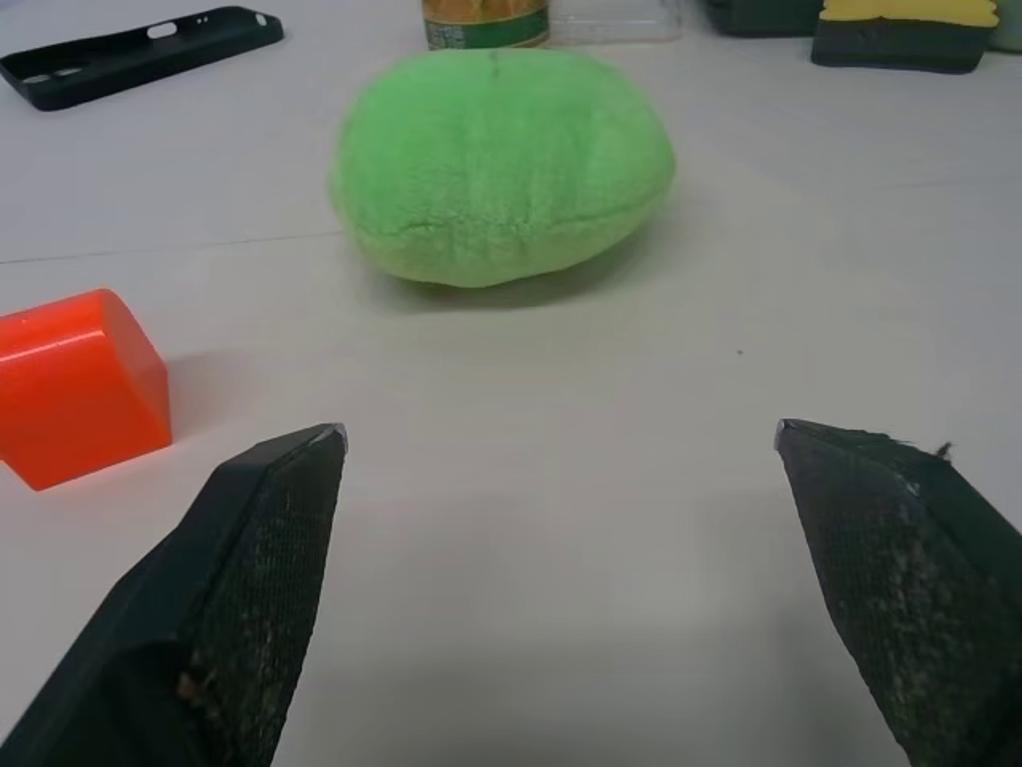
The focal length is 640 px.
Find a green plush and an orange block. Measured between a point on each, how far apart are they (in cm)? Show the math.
Green plush: at (500, 165), depth ≈ 15.1 cm
Orange block: at (77, 387), depth ≈ 13.4 cm
Offset across the image ≈ 10.4 cm
Depth offset = 15.1 - 13.4 = 1.7 cm
Distance = √(offset across the image² + depth offset²) = √(10.4² + 1.7²) = 10.5 cm
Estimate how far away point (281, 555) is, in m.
0.07
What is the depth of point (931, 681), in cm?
6.5
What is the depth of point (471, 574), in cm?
10.4
